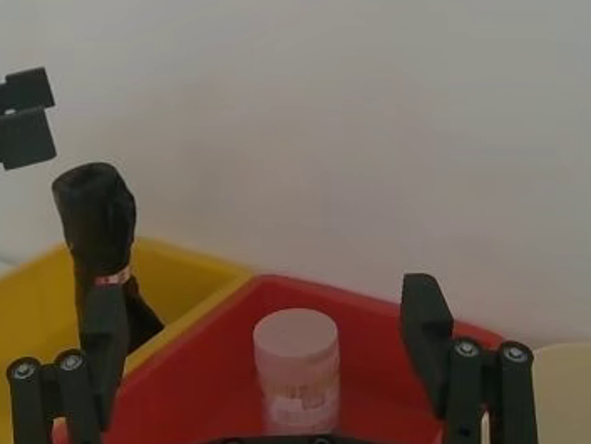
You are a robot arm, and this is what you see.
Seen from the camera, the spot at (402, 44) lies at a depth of 380 mm.
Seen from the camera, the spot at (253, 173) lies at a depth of 481 mm.
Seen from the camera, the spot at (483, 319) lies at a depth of 427 mm.
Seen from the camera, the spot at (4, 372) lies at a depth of 499 mm.
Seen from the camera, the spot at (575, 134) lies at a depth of 351 mm.
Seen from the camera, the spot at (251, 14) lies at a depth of 428 mm.
